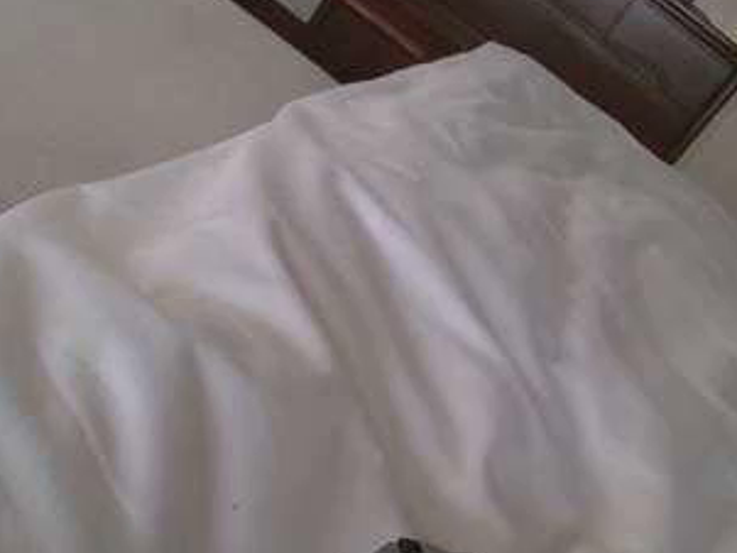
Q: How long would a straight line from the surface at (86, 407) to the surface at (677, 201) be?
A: 1.059 meters.
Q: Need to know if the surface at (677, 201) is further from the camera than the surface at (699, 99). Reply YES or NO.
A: NO.
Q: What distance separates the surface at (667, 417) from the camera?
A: 0.499 meters.
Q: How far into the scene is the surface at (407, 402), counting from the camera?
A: 0.363 meters.
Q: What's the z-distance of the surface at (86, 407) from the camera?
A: 0.228 meters.
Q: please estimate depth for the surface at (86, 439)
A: 0.219 meters.
